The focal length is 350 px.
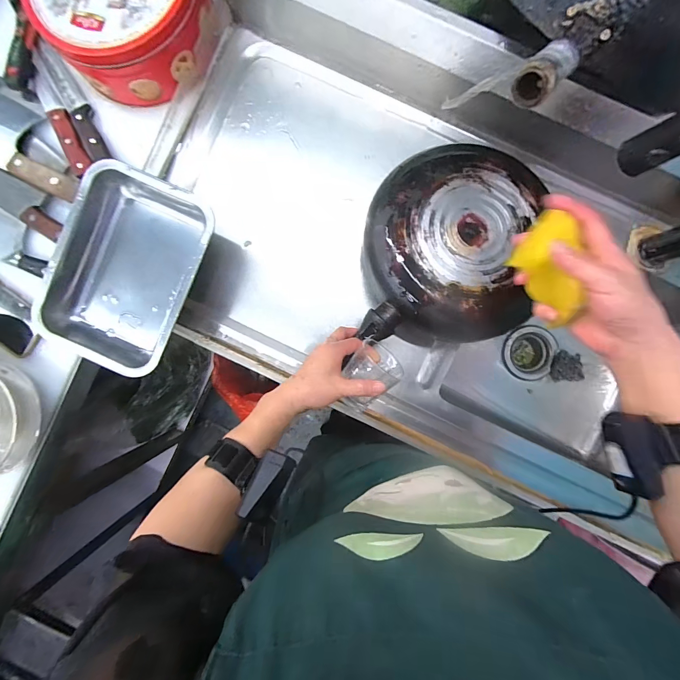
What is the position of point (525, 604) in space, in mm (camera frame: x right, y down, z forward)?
(96, 137, 179)

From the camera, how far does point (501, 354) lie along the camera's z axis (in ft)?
2.427

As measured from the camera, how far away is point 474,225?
0.446 m

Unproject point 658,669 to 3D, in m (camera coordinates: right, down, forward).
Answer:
(0.145, 0.150, 0.158)

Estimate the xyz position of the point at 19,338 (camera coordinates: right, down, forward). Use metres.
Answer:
(-0.490, -0.002, 0.530)

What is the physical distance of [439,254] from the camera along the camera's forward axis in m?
0.442

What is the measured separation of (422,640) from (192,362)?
42.41 inches

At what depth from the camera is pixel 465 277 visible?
0.438m

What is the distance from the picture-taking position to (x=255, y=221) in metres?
0.536

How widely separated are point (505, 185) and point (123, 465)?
3.878 ft

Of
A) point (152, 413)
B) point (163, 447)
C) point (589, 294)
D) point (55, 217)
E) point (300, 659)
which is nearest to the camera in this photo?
point (300, 659)

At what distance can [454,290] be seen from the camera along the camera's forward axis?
0.439 metres

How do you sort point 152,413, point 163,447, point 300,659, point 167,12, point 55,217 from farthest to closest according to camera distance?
point 163,447, point 152,413, point 55,217, point 167,12, point 300,659

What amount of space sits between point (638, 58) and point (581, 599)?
1.639 ft

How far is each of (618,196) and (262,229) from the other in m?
0.539

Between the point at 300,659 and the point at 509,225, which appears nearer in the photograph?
the point at 300,659

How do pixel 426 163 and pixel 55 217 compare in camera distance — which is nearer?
pixel 426 163

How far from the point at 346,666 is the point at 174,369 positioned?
3.422 feet

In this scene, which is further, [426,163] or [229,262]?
[229,262]

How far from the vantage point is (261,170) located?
1.734ft

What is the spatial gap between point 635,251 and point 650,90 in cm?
21.8

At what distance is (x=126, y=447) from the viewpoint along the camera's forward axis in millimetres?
1015

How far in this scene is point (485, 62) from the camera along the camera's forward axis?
1.387ft
